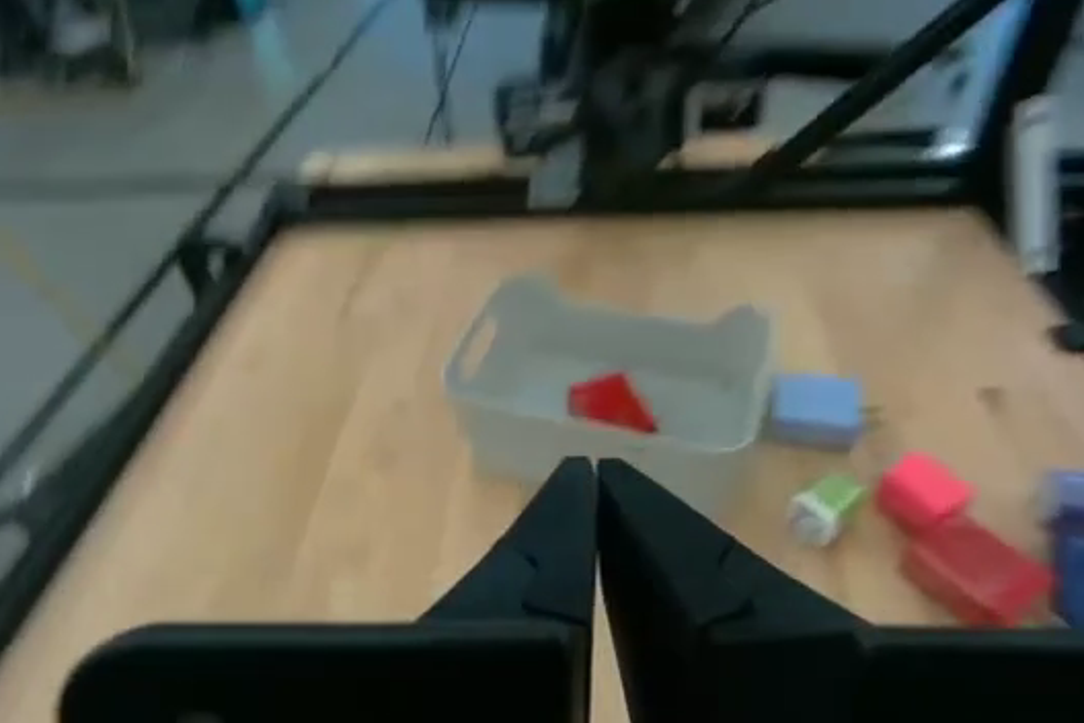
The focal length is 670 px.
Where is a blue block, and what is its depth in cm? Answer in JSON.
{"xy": [816, 417], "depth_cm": 44.0}
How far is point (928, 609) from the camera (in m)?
0.372
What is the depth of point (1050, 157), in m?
0.584
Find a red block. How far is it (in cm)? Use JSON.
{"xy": [606, 401], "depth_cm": 45.4}
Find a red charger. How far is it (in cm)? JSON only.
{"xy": [924, 493], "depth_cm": 39.0}
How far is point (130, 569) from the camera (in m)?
0.427
